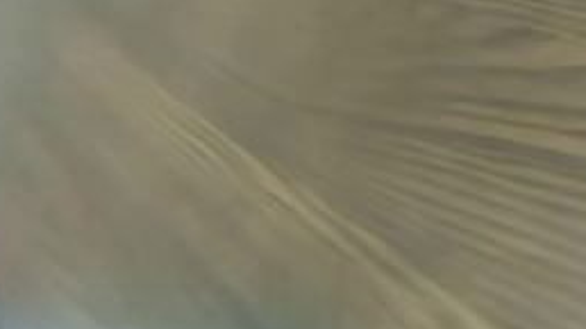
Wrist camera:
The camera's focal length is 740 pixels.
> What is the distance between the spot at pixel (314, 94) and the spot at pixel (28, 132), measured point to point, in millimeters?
about 507 millimeters
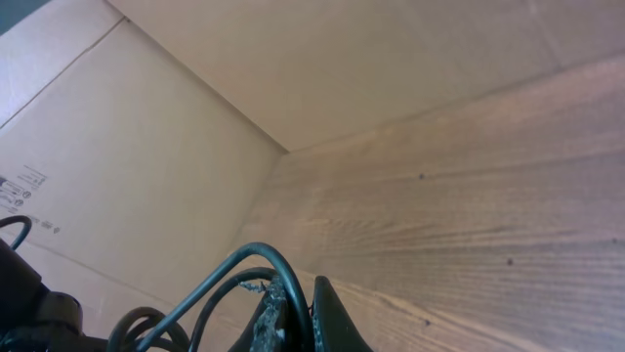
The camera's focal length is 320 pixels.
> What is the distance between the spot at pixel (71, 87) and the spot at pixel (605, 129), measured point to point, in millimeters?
about 1148 millimeters
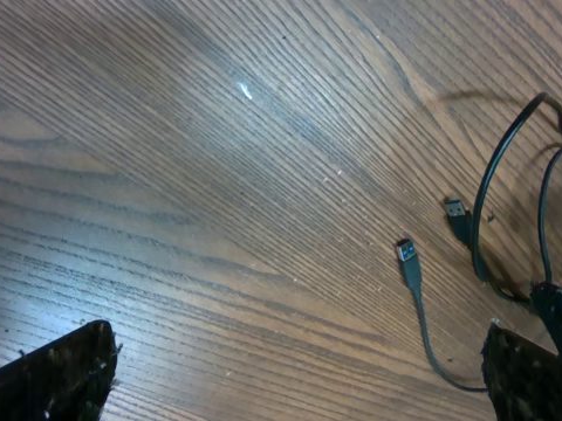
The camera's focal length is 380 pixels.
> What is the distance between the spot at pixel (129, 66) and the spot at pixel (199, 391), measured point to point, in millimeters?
about 215 millimeters
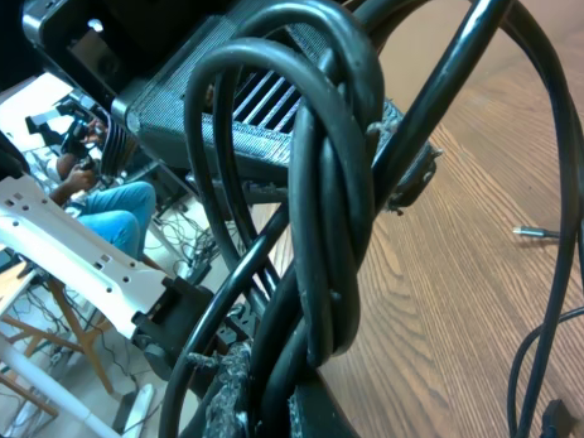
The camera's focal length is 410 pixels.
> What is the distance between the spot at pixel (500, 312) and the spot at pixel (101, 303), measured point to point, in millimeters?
about 393 millimeters
